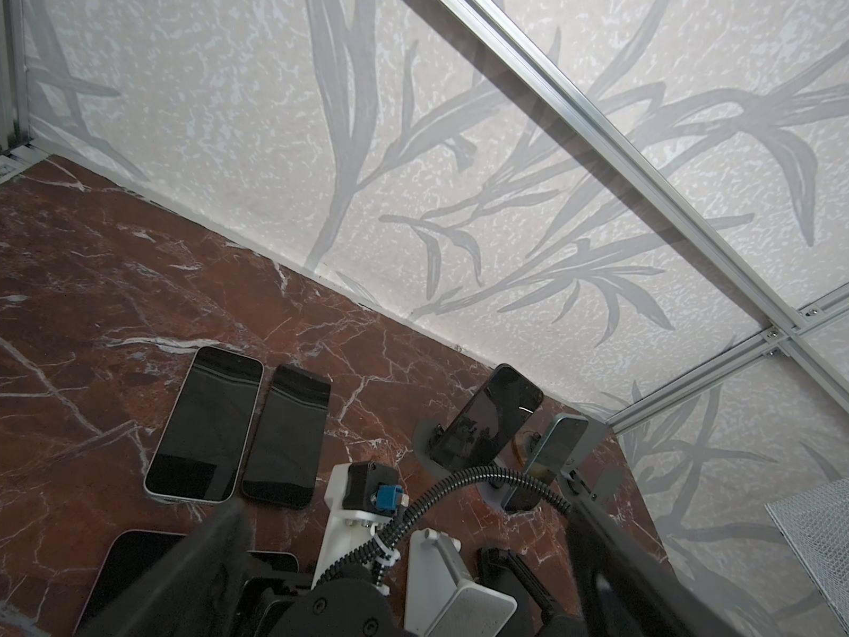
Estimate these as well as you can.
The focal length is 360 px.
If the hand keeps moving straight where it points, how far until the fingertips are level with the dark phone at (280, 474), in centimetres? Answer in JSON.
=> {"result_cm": 19.7}
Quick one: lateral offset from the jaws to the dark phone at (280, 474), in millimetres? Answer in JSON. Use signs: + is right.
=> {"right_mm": -126}
